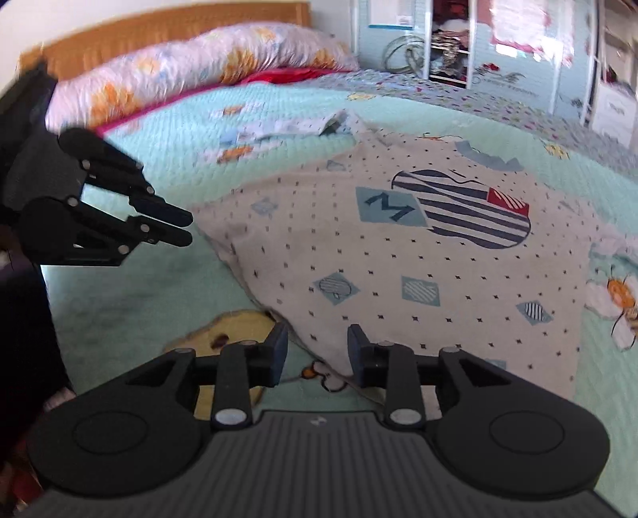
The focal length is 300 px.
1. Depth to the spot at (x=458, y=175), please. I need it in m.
About 0.350 m from the camera.
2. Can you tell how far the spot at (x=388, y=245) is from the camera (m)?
Its depth is about 0.249 m.
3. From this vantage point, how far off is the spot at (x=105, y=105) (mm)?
The camera is 680 mm from the spot at (x=105, y=105).
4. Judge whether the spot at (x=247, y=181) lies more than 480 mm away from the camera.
No
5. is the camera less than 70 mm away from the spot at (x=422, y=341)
No
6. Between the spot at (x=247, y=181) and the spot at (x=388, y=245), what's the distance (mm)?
About 194 mm, straight-line.
